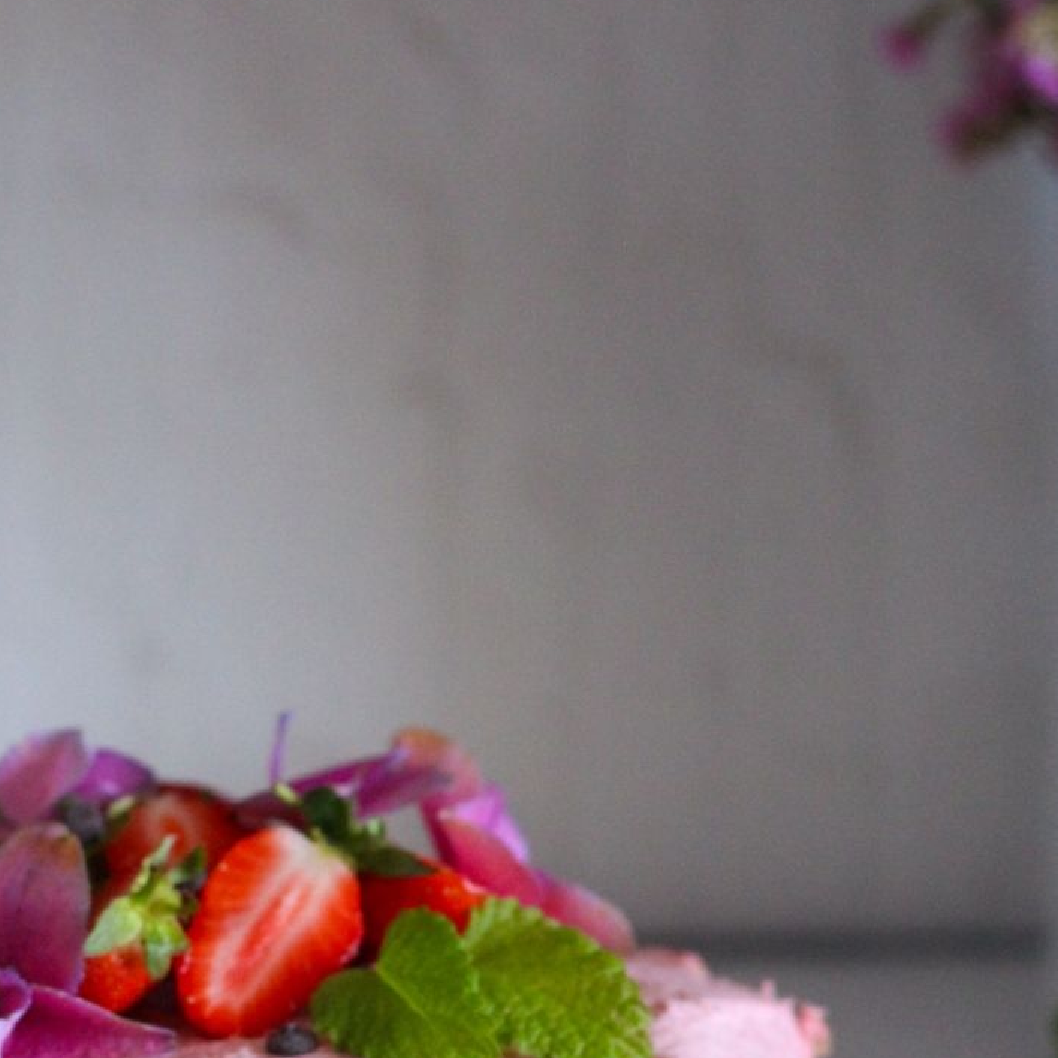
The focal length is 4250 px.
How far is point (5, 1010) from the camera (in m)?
0.64
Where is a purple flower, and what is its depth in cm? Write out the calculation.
Pixel: (469, 826)
Edge pixels: (344, 760), (630, 942)
Size in pixels = √((630 - 344)² + (942 - 760)²) = 339 px
Actual size ≈ 5.6 cm
Depth = focal length · actual size / size in pixels = 4250 · 5.6 / 339 = 70.2 cm
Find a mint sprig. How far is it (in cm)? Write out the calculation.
Pixel: (485, 1000)
Edge pixels: (313, 998), (644, 1000)
Size in pixels = √((644 - 313)² + (1000 - 998)²) = 331 px
Actual size ≈ 5.1 cm
Depth = focal length · actual size / size in pixels = 4250 · 5.1 / 331 = 65.5 cm
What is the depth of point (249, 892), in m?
0.66
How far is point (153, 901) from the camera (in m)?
0.66
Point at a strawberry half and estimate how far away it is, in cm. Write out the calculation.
Pixel: (268, 933)
Edge pixels: (202, 1031), (323, 846)
Size in pixels = √((323 - 202)² + (1031 - 846)²) = 221 px
Actual size ≈ 3.5 cm
Depth = focal length · actual size / size in pixels = 4250 · 3.5 / 221 = 67.3 cm
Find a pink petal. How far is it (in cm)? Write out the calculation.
Pixel: (520, 871)
Edge pixels: (437, 811), (630, 949)
Size in pixels = √((630 - 437)² + (949 - 811)²) = 237 px
Actual size ≈ 3.9 cm
Depth = focal length · actual size / size in pixels = 4250 · 3.9 / 237 = 69.9 cm
